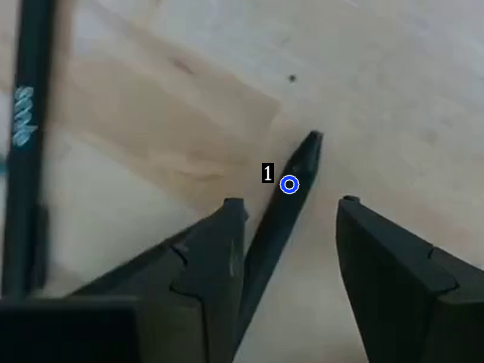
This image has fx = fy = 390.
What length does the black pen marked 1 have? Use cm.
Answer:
6.2 centimeters.
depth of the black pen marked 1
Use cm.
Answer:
11.8 centimeters.
